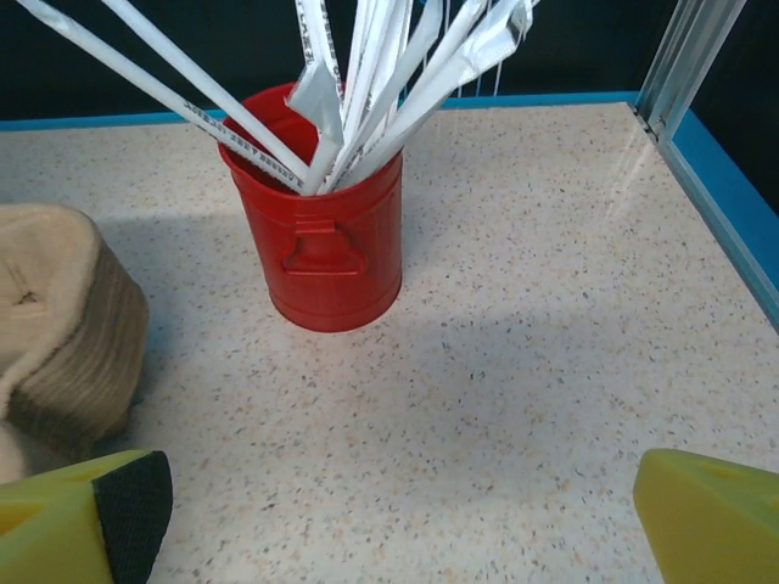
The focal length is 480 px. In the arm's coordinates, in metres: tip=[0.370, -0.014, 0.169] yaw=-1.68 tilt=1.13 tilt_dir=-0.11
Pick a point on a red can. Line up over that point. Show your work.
Red can: pixel (326, 237)
Going straight down, the gripper lands: below the image
Offset right in the image ≈ -0.033 m
Offset up in the image ≈ 0.135 m
Image right, in the arm's axes = (cos(yaw), sin(yaw)) = (cos(-1.68), sin(-1.68)) = (-0.109, -0.994)
Image up, in the arm's axes = (-sin(yaw), cos(yaw)) = (0.994, -0.109)
Move = offset right × image right + offset up × image up = -0.033 × (-0.109, -0.994) + 0.135 × (0.994, -0.109) = (0.138, 0.018) m
Target = tip + move = (0.370, -0.014) + (0.138, 0.018) = (0.508, 0.004) m
Length of the move = √(0.138² + 0.018²) = 0.139 m
Lined up to begin with (within 0.02 m)? 0.139 ≥ 0.02, so no
